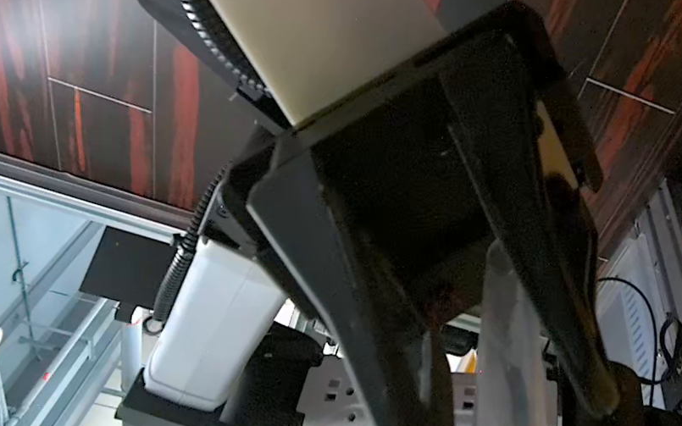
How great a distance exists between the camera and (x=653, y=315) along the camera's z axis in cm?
57.0

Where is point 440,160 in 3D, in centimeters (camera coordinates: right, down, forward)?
(2.6, -1.3, 14.6)

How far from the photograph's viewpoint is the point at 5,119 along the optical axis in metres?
0.845

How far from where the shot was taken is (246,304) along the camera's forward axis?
13.90 inches

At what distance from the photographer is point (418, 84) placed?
13.6cm

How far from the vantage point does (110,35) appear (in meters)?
0.714

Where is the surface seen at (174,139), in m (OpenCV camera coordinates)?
(-0.191, -0.089, 0.788)

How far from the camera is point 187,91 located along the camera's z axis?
0.734 m

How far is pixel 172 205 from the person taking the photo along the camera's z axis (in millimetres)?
870

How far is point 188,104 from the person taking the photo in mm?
747

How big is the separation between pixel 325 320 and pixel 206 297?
0.231 m

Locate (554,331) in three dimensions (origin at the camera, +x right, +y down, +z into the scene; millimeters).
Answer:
(44, 23, 111)

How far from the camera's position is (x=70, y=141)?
0.839 meters
